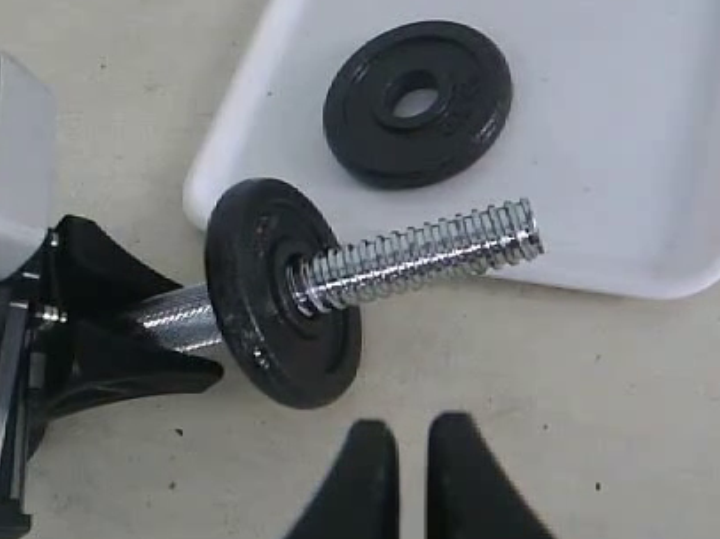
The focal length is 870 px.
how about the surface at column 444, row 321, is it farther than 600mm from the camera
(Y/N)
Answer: N
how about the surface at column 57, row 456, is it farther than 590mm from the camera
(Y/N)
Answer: N
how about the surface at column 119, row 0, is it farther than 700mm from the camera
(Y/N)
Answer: N
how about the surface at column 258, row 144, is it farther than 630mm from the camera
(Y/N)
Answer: N
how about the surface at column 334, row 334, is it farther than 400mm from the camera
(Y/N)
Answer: N
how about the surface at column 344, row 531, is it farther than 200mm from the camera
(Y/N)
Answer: N
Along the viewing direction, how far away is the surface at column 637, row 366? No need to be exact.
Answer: From the viewpoint of this photo, the surface at column 637, row 366 is 324mm away.
